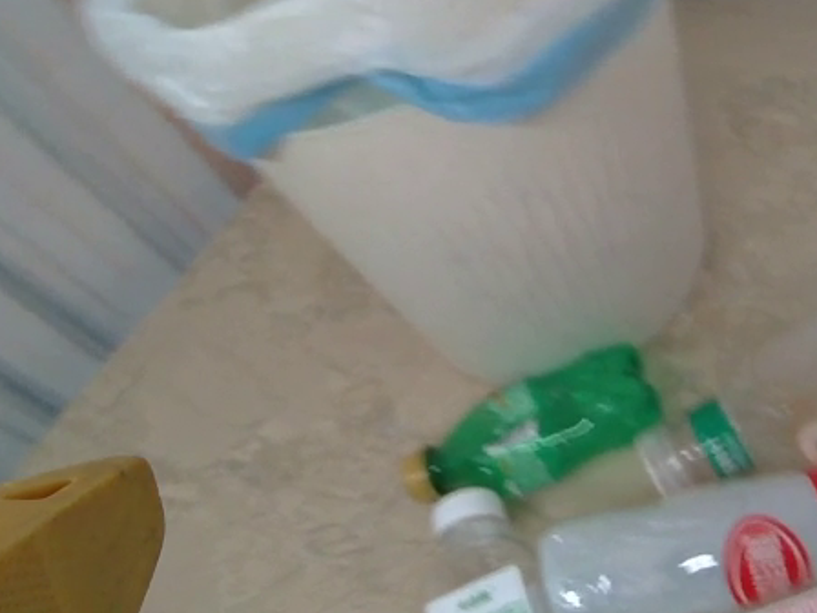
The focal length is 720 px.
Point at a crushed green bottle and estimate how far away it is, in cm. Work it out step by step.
Location: (542, 425)
Endpoints: (410, 494), (645, 376)
Apparent span = sqrt((645 - 410)**2 + (494 - 376)**2) = 263 px
Physical span ~ 15.6 cm
Distance from the camera = focal length * physical span / apparent span = 720 * 15.6 / 263 = 42.7 cm
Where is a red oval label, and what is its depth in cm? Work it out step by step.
Location: (768, 562)
Endpoints: (728, 567), (801, 543)
Apparent span = sqrt((801 - 728)**2 + (567 - 543)**2) = 77 px
Physical span ~ 3.3 cm
Distance from the camera = focal length * physical span / apparent span = 720 * 3.3 / 77 = 30.9 cm
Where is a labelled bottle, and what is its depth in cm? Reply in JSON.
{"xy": [721, 550], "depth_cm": 31.7}
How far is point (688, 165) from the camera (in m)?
0.409
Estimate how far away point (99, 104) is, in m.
0.682
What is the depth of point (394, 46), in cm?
24.8
